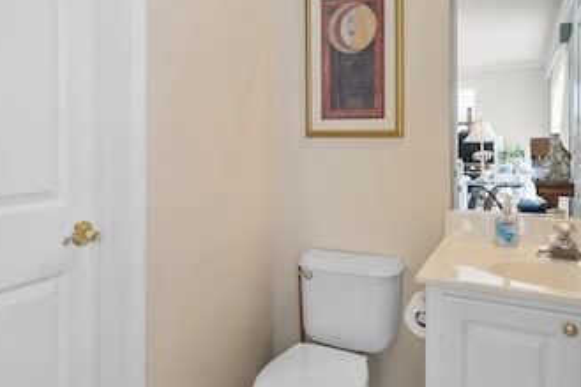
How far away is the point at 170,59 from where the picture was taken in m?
1.48

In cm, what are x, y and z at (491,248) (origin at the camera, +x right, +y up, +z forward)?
(69, -18, 168)

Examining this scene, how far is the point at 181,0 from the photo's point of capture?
151 centimetres

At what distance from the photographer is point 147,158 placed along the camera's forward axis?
4.64ft

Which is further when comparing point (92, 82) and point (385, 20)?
point (385, 20)

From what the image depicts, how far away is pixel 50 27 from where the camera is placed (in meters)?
1.19

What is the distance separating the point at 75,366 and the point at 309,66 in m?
1.38

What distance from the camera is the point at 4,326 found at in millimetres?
1166

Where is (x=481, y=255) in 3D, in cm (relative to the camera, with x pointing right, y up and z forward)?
(62, -19, 160)

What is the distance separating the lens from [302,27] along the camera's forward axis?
201cm

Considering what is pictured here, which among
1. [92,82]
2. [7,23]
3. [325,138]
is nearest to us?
[7,23]

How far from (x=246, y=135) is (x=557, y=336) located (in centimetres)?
123

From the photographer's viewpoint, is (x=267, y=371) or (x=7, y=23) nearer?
(x=7, y=23)

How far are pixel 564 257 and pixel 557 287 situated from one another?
0.11 meters

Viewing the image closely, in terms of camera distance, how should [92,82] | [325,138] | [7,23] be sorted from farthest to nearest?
1. [325,138]
2. [92,82]
3. [7,23]

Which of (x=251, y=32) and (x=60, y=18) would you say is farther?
(x=251, y=32)

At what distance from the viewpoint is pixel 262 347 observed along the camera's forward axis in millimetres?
2134

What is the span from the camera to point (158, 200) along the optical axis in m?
1.48

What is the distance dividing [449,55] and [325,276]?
96 centimetres

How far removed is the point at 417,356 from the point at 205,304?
2.80ft

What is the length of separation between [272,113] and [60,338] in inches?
47.2

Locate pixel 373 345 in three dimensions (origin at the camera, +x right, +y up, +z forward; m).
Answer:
(0.31, -0.55, 1.83)

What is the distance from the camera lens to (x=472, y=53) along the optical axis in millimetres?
1742
